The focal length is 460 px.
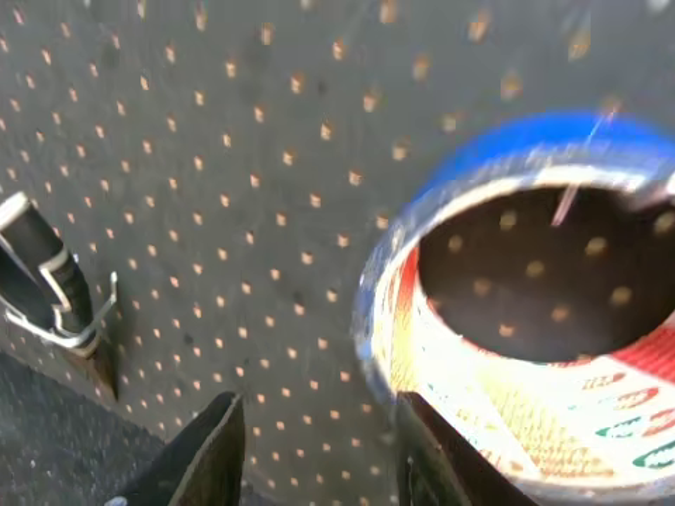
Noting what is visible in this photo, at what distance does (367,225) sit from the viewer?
17.1 cm

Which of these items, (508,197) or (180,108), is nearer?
(508,197)

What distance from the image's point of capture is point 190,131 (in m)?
0.18

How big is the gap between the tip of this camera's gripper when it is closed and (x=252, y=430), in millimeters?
174

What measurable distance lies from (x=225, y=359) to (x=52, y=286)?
0.09m

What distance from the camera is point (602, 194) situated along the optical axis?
137 millimetres

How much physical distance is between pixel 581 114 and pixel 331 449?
0.19 m

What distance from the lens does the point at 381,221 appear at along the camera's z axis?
168 mm

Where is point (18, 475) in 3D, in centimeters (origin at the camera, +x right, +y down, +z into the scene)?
(-4.6, 3.2, 6.3)

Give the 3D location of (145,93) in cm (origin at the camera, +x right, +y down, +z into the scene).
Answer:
(-7.8, -6.5, 18.3)

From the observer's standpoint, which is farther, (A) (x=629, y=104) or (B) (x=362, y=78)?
(B) (x=362, y=78)

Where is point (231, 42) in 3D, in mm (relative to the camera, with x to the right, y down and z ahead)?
(-38, -74, 162)

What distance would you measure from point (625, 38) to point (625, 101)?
16 millimetres

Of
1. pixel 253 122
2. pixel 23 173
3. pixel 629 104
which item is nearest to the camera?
pixel 629 104

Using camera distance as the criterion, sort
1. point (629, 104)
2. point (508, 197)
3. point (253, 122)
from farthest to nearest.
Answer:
point (253, 122) → point (508, 197) → point (629, 104)

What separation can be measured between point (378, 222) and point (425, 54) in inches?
2.27

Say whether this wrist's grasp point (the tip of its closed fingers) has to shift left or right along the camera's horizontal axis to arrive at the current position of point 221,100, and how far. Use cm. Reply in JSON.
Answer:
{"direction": "left", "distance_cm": 4.0}

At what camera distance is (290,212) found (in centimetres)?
18.1

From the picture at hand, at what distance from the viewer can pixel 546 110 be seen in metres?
0.14

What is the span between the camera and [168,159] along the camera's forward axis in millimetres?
192

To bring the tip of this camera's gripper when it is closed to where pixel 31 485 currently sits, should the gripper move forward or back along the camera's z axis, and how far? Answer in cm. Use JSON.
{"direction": "back", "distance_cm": 3.3}

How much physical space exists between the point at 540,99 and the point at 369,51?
5.4 cm

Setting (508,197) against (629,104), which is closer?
(629,104)

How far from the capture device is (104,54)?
18.3 centimetres

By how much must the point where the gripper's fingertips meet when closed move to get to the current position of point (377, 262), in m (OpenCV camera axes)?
(0.019, -0.028, 0.077)

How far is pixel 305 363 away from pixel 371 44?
0.14 meters

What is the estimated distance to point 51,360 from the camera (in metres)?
0.30
